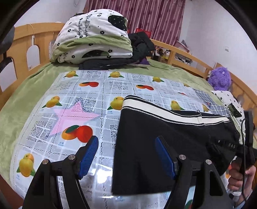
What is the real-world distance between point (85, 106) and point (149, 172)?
26.1cm

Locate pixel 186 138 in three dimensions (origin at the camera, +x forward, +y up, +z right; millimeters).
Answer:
(246, -77, 175)

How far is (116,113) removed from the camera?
30.1cm

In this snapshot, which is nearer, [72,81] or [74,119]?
[74,119]

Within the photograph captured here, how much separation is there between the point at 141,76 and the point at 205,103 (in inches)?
17.65

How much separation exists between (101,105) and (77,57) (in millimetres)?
447

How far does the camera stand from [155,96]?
0.406 meters

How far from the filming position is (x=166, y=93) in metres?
0.434

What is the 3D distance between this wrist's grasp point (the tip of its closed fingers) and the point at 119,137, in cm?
8.1

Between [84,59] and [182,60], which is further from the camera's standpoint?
[182,60]

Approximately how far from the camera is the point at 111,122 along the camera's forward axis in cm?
27.0

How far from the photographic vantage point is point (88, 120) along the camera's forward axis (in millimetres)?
259

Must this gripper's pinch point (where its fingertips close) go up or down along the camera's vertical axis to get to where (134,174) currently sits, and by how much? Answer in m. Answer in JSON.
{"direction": "down", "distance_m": 0.082}

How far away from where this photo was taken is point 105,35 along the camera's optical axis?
460 mm

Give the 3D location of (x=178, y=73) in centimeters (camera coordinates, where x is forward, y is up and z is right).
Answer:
(82.8, 37.0, 50.6)

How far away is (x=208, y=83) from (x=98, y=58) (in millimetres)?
1395

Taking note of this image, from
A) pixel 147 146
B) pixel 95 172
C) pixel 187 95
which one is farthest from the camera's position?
pixel 187 95

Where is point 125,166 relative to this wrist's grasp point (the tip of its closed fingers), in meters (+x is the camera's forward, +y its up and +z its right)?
(0.036, -0.069, -0.003)

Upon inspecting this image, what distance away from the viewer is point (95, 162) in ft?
0.579

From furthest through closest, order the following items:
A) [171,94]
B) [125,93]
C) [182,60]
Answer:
[182,60] → [171,94] → [125,93]

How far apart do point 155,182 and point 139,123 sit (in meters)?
0.139

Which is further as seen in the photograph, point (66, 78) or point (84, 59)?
point (84, 59)

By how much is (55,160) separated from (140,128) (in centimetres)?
21.0

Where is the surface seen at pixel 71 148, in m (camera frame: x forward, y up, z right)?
(0.186, -0.082, -0.124)

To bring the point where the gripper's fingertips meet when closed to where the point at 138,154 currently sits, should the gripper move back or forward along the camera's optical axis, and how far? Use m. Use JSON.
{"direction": "forward", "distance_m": 0.056}

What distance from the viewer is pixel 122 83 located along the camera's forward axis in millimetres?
441

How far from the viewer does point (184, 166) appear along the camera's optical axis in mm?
59
